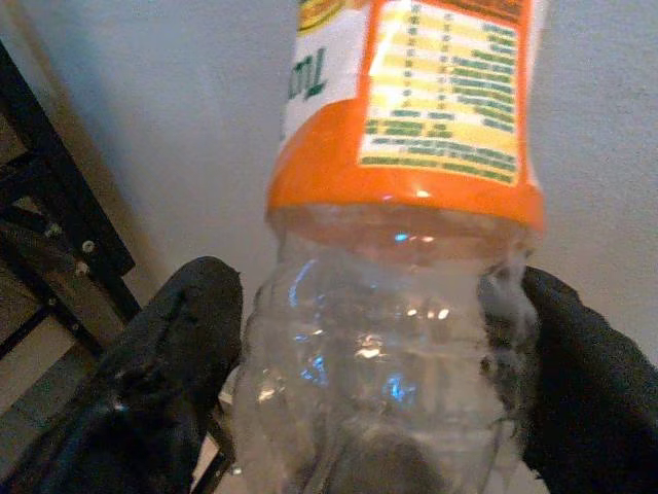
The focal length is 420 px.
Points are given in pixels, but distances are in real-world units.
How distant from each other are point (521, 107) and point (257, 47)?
0.592 feet

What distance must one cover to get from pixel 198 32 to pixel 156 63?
0.047 meters

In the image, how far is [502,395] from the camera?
0.071m

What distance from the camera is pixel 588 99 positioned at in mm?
166

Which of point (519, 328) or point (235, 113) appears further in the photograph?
point (235, 113)

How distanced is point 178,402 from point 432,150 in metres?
0.054

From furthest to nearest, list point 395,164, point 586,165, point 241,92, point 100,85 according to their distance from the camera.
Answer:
point 100,85, point 241,92, point 586,165, point 395,164

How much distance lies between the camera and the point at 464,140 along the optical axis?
0.217 feet

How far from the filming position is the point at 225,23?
0.220 meters

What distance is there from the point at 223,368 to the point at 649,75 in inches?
7.03

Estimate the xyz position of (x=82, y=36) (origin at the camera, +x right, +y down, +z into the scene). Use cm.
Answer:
(-16.4, -13.8, 27.6)

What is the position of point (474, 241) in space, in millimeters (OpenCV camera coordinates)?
(24, 0, 68)

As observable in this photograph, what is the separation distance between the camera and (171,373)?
62mm

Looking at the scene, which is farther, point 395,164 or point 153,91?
point 153,91

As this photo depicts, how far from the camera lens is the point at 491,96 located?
0.232 ft

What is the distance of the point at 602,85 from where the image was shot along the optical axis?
16.1 centimetres

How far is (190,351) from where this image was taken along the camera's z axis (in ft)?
0.221

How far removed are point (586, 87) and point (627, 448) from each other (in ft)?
0.496

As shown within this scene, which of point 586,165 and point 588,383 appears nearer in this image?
point 588,383

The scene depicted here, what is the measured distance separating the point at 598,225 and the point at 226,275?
18.7cm

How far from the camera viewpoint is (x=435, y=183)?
6.3 cm

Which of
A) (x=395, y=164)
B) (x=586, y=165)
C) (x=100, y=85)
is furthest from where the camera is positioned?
(x=100, y=85)

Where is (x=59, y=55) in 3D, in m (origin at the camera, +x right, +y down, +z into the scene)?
(-0.195, -0.136, 0.300)
